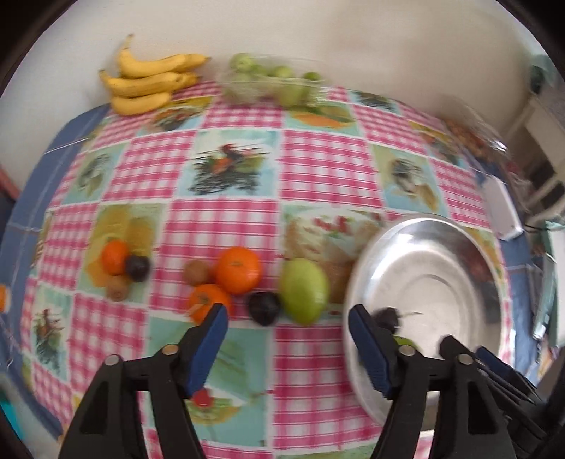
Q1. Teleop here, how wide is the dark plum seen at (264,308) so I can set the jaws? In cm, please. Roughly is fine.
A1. 3

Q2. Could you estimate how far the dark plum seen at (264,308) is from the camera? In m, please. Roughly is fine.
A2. 0.16

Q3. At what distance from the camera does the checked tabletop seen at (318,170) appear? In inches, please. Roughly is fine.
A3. 10

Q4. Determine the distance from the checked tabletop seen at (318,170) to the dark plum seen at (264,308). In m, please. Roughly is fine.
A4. 0.17

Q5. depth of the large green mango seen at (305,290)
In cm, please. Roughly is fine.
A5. 16

